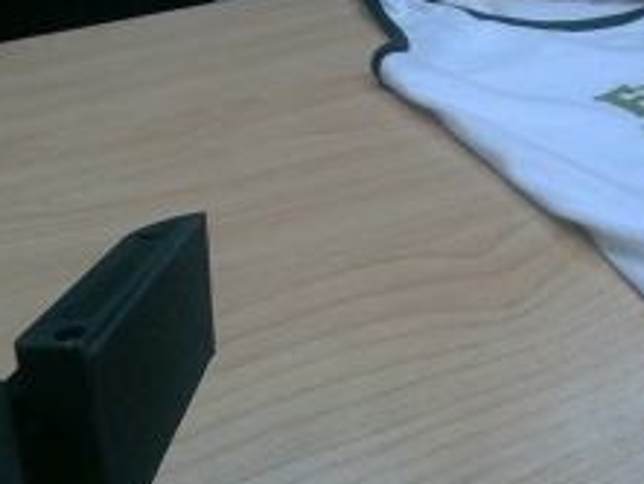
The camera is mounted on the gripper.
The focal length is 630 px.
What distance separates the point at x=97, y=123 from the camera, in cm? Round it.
32

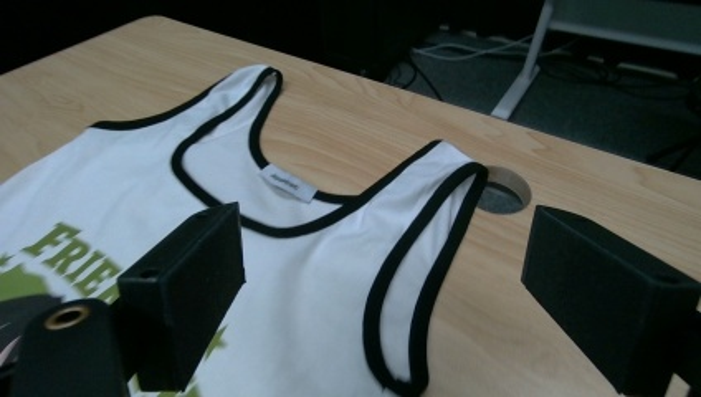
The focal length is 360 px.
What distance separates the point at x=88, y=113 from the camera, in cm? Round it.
36

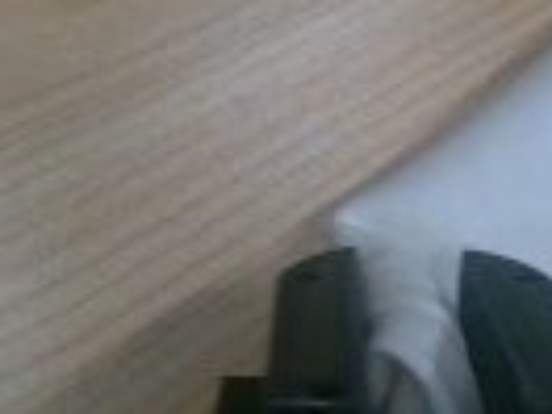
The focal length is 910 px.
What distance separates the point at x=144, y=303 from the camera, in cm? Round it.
11

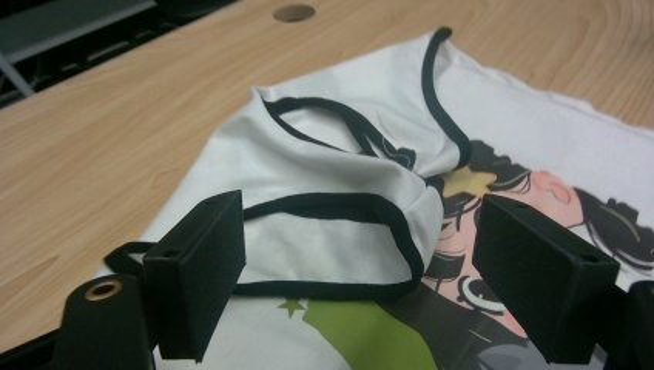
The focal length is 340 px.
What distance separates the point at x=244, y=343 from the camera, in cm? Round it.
15

